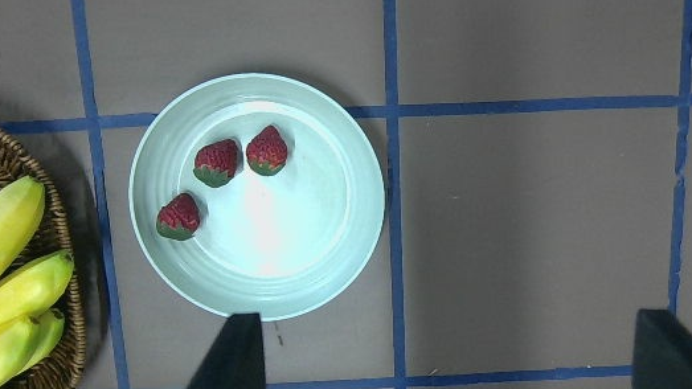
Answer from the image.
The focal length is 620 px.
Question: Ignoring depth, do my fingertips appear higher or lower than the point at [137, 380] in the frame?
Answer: Higher.

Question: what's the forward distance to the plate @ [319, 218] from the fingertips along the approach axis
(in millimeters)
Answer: 340 millimeters.

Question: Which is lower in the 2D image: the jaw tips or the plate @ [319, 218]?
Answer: The jaw tips.

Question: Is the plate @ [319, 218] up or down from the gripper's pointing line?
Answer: Down.

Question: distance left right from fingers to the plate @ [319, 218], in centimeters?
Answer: Left by 8.8 centimeters.

